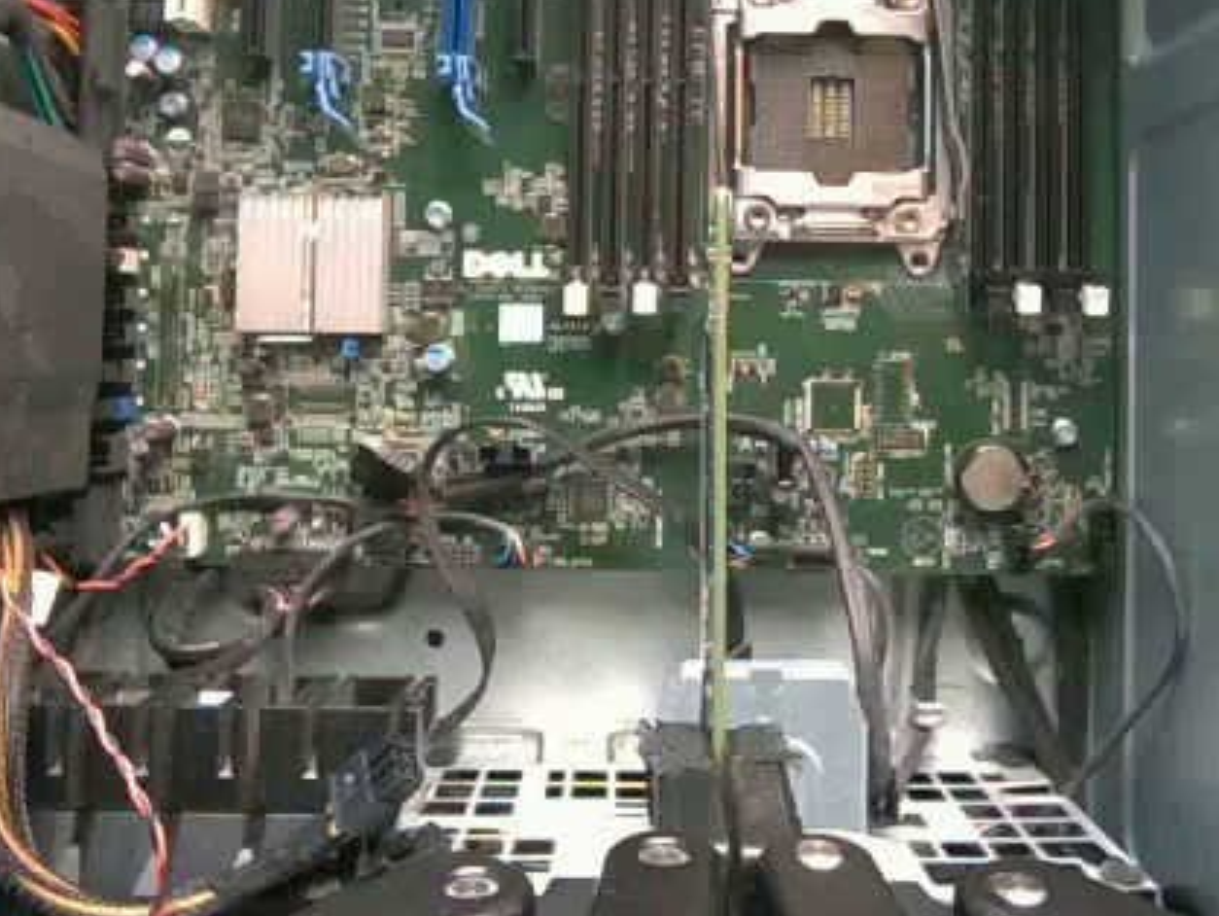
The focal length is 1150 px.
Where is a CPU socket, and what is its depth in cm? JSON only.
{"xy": [832, 71], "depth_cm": 36.8}
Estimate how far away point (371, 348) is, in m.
0.365
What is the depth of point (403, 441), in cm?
36.4
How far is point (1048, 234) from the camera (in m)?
0.371
